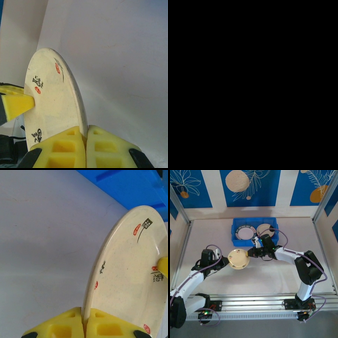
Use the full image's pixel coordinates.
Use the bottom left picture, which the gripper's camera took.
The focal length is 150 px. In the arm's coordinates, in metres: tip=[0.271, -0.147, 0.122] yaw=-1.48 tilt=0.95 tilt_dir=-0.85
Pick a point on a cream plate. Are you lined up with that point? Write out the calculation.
Cream plate: at (132, 271)
Going straight down, the gripper lands at: (15, 295)
Error right in the picture ≈ 0.067 m
Error up in the picture ≈ 0.026 m
Picture right, in the arm's axes = (cos(yaw), sin(yaw)) = (cos(-1.48), sin(-1.48)) = (0.091, -0.996)
Picture up, in the arm's axes = (-sin(yaw), cos(yaw)) = (0.996, 0.091)
Move = error right × picture right + error up × picture up = 0.067 × (0.091, -0.996) + 0.026 × (0.996, 0.091) = (0.032, -0.064) m
New position = tip + move = (0.271, -0.147) + (0.032, -0.064) = (0.303, -0.211) m
Distance to move = √(0.032² + (-0.064)²) = 0.072 m
Lined up (within 0.02 m)? 0.072 ≥ 0.02, so no
